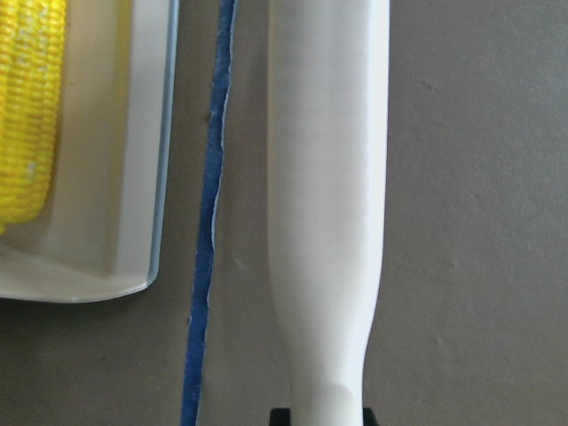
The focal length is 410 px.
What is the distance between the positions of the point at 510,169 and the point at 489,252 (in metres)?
0.04

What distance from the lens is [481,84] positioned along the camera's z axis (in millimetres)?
211

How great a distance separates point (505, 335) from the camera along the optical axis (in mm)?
215

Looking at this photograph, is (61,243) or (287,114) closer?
(287,114)

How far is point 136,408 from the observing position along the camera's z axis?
0.23 metres

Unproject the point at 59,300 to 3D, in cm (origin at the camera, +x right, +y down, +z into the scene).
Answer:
(-11.9, 4.7, 21.6)

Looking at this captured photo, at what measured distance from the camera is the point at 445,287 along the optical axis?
0.709 feet

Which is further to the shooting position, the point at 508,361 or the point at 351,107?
the point at 508,361

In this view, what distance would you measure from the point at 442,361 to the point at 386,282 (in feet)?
0.17

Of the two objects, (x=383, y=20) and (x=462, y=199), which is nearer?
(x=383, y=20)

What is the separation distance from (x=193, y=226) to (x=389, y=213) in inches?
4.15

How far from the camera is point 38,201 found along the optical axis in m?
0.21

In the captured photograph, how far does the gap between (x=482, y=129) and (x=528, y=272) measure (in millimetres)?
78

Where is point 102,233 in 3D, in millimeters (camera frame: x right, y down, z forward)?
(-100, 12, 225)

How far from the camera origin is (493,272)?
0.703 ft

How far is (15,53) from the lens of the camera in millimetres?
190

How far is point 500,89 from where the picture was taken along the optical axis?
21.0cm

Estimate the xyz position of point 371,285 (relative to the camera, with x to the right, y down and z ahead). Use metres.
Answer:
(0.024, 0.020, 0.112)

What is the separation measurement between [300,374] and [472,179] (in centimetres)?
15.2

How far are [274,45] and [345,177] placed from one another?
0.143 ft

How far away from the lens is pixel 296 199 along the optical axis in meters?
0.11
